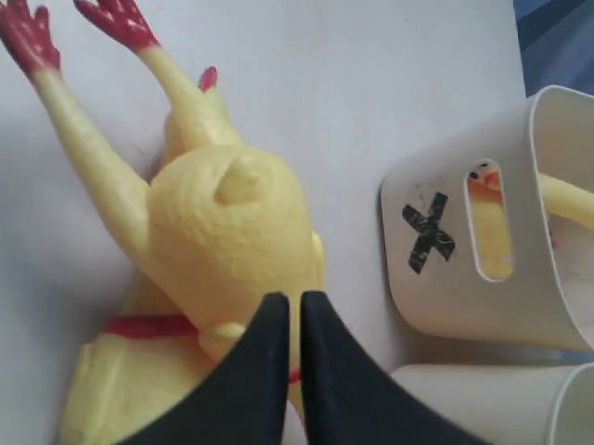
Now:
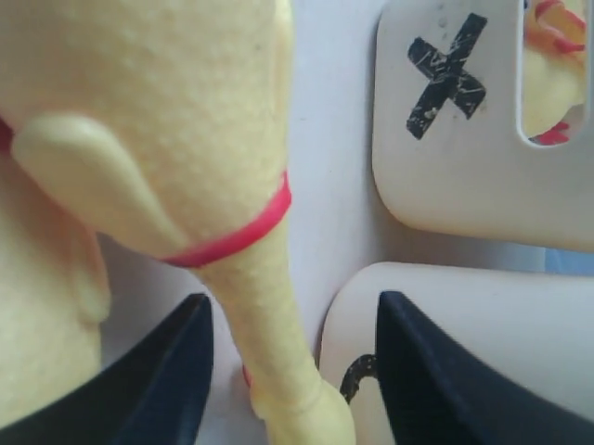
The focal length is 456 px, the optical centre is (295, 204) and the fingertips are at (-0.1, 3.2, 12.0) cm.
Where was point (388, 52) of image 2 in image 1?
[389, 212]
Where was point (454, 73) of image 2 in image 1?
[433, 230]
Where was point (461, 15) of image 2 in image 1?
[432, 192]
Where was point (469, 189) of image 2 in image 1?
[456, 308]
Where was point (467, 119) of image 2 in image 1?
[446, 260]
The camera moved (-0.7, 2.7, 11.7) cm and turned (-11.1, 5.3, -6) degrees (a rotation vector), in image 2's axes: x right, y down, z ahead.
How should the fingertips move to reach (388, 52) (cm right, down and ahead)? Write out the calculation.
Same point in image 1: (389, 212)
Lens distortion: small
Without the rotation = (389, 212) rotated by (11.1, -5.3, 6) degrees = (350, 131)
Parallax in y = 131 - 52 = 79 px
Pixels from centre = 131 - 204 = -73 px
Depth = (focal length * move down - pixels from centre * move ahead) / parallax = (456 * 2.7 - (-73) * 11.7) / 79 = (1231.2 - (-854.1)) / 79 = 2085.3 / 79 = 26.4 cm
Right of the camera = (x - centre x) * depth / focal length = (388 - 295) * 26.4 / 456 = 5.4 cm
Down from the camera = (y - centre y) * depth / focal length = (52 - 204) * 26.4 / 456 = -8.8 cm
From the fingertips = (right, down, depth) - fingertips = (5.4, -8.8, 26.4) - (-0.1, 3.2, 12.0) = (5.5, -12.0, 14.4) cm
Is that point where the fingertips would close? no
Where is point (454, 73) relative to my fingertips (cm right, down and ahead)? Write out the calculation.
Same point in image 1: (433, 230)
Lens distortion: small
Without the rotation = (433, 230) rotated by (11.1, -5.3, 6) degrees = (390, 154)
Parallax in y = 154 - 73 = 81 px
Pixels from centre = 154 - 204 = -50 px
Depth = (focal length * move down - pixels from centre * move ahead) / parallax = (456 * 2.7 - (-50) * 11.7) / 81 = (1231.2 - (-585)) / 81 = 1816.2 / 81 = 22.4 cm
Right of the camera: about 7.7 cm
Down from the camera: about -6.4 cm
From the fingertips = (right, down, depth) - fingertips = (7.7, -6.4, 22.4) - (-0.1, 3.2, 12.0) = (7.8, -9.6, 10.4) cm
Is that point where the fingertips would close? no
